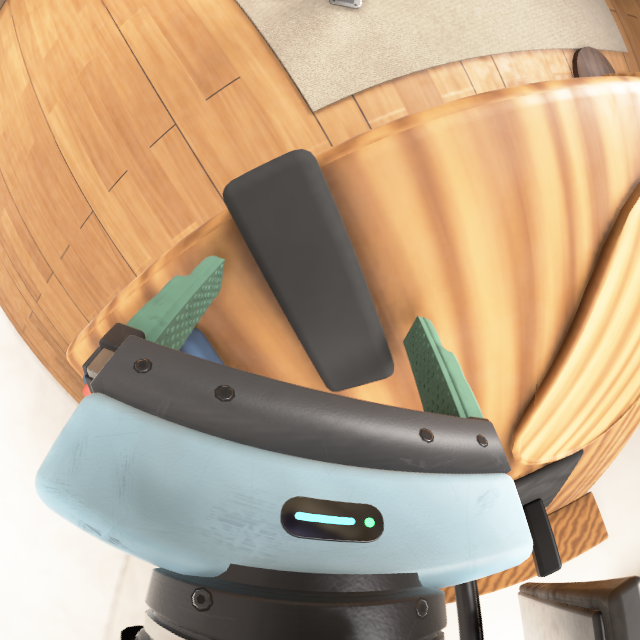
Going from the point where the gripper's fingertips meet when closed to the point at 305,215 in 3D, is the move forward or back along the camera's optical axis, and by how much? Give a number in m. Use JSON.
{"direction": "back", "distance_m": 0.029}

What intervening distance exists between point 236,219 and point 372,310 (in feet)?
0.28

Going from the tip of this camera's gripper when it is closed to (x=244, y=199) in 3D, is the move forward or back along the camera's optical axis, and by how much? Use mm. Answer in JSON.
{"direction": "back", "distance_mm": 33}

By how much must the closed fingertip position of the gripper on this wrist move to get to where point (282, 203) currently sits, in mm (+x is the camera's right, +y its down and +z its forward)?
(-17, -44, -32)

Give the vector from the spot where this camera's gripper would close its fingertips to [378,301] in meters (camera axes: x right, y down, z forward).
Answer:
(0.036, -0.002, 0.015)

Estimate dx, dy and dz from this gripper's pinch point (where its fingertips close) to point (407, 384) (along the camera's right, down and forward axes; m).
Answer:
(0.068, 0.060, 0.053)

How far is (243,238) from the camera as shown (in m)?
0.13

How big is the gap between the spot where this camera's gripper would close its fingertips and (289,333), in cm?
4.1

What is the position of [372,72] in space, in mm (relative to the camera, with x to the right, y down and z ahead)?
(153, -721, 581)

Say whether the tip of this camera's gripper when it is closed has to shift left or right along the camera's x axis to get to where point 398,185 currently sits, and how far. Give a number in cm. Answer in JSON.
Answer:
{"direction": "right", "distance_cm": 4.1}

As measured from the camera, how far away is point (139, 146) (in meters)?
0.70

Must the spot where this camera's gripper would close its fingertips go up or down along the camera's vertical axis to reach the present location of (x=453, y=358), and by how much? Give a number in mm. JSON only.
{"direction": "down", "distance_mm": 28}

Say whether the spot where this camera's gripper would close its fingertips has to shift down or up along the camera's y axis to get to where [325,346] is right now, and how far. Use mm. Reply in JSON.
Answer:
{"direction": "down", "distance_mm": 25}

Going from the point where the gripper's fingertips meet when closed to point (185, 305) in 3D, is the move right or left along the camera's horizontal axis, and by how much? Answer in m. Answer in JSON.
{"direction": "left", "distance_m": 0.052}

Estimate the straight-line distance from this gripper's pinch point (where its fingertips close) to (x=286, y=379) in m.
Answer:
0.08

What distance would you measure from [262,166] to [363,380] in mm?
140

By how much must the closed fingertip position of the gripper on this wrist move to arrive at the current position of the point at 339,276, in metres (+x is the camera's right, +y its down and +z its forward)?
(0.010, -0.012, -0.012)

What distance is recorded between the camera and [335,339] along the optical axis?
162 millimetres

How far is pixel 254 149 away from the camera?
738 millimetres

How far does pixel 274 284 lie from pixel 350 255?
0.04 metres
